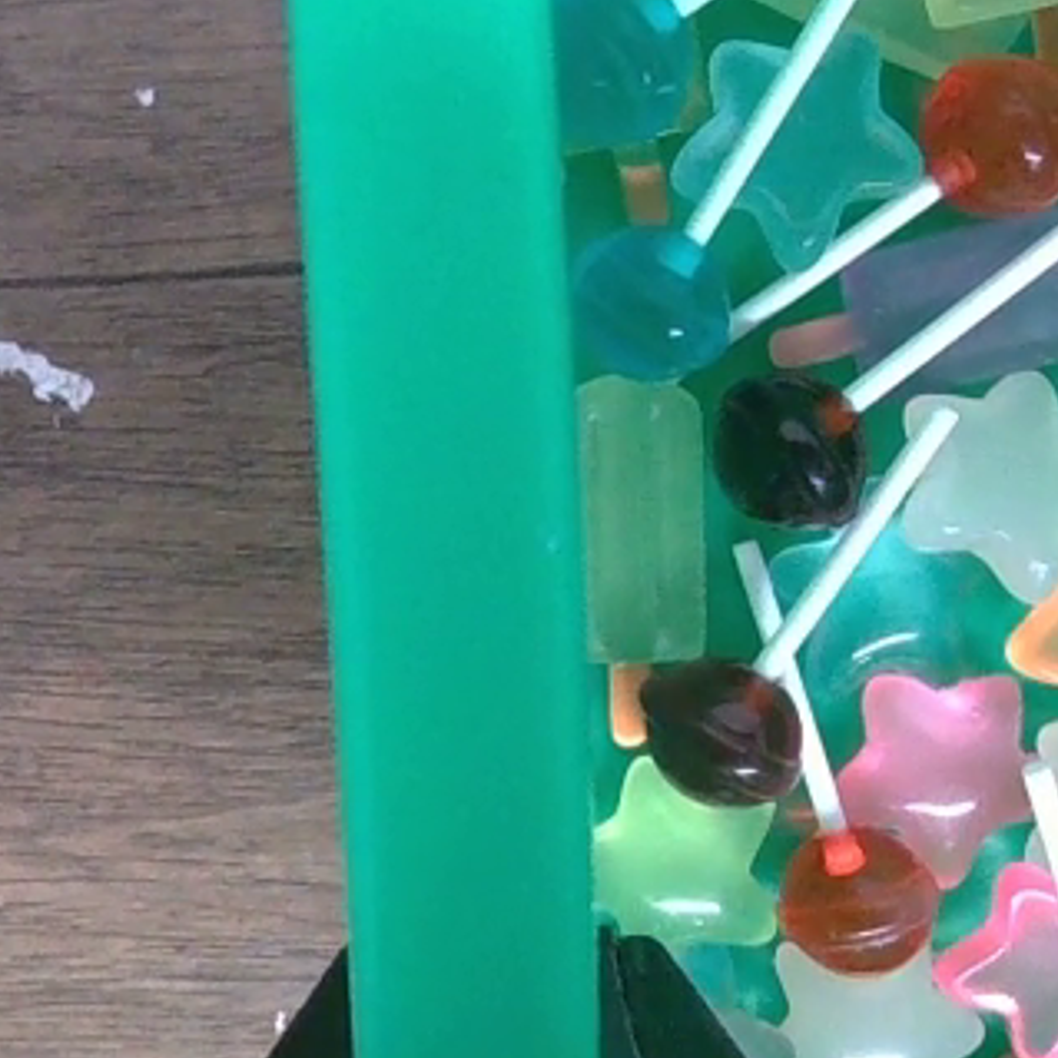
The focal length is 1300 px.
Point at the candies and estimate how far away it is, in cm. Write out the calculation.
Position in the image: (1013, 499)
Opposite edges: (937, 553), (1056, 393)
Apparent size = sqrt((1056 - 937)^2 + (553 - 393)^2) = 199 px
Physical size ≈ 1.9 cm
Depth = focal length * physical size / apparent size = 1300 * 1.9 / 199 = 12.4 cm
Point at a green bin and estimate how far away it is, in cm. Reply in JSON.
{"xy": [432, 399], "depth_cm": 5.6}
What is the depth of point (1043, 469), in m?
0.123
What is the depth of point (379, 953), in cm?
6.1
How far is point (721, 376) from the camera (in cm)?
12.4
